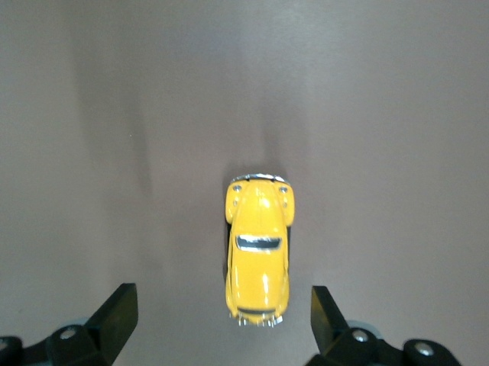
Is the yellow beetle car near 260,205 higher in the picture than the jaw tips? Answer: yes
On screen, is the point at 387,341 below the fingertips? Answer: yes
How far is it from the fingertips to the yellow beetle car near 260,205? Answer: about 5.6 centimetres
